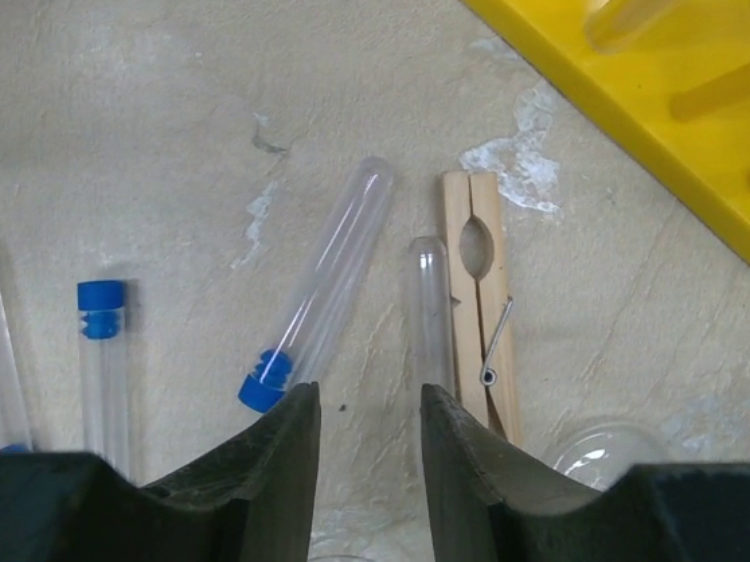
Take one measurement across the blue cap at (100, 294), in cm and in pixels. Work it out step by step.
True size ≈ 1.3 cm
Edge pixels: (76, 296), (123, 294)
Size in pixels = sqrt((123 - 76)^2 + (296 - 294)^2) = 47 px
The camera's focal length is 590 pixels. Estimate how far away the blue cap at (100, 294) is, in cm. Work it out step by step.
Distance = focal length * true size / size in pixels = 590 * 1.3 / 47 = 16.3 cm
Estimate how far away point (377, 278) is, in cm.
18.4
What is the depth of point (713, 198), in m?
0.174
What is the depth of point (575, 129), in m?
0.184
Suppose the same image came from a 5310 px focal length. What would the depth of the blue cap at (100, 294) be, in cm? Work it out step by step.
Distance = focal length * true size / size in pixels = 5310 * 1.3 / 47 = 146.9 cm
